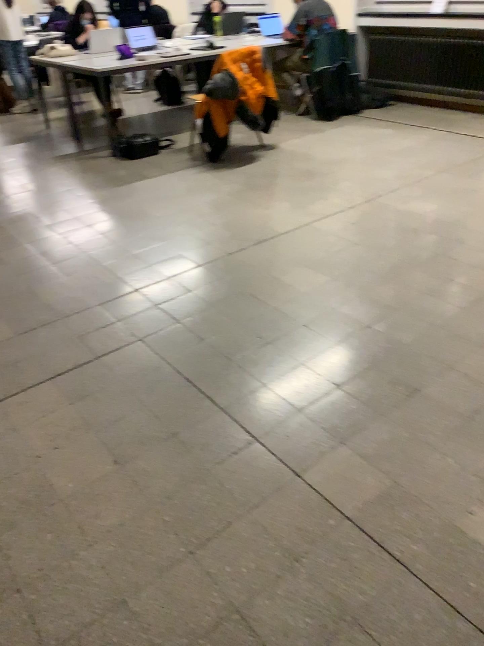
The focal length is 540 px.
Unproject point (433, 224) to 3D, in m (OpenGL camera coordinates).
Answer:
(1.16, 0.55, -3.22)

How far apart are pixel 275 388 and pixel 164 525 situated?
0.67m

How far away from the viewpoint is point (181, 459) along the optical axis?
173 cm

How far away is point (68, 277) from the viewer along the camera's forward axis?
9.38ft

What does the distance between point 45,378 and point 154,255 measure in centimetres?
112

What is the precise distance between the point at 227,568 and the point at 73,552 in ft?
1.40

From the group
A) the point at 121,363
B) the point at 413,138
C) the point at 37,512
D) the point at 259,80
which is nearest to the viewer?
the point at 37,512

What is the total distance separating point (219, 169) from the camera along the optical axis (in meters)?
4.37

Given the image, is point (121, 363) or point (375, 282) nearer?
point (121, 363)

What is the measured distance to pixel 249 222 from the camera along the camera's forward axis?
3381mm

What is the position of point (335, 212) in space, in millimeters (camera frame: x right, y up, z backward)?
(609, 670, -3461)

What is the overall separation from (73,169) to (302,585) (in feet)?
13.4

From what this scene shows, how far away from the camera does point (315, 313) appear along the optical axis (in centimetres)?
243

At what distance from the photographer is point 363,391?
77.3 inches

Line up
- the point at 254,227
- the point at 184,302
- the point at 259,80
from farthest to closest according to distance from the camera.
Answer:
the point at 259,80, the point at 254,227, the point at 184,302

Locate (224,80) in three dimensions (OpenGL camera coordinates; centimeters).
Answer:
(-13, 191, -436)

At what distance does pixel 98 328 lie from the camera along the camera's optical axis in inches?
95.3

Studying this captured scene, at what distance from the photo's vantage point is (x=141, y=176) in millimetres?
4301

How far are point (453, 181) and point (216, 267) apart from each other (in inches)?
80.9

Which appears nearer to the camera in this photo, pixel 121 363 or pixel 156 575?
pixel 156 575

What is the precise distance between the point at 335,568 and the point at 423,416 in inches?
26.1

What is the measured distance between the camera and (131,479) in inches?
65.6

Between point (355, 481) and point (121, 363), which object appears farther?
point (121, 363)
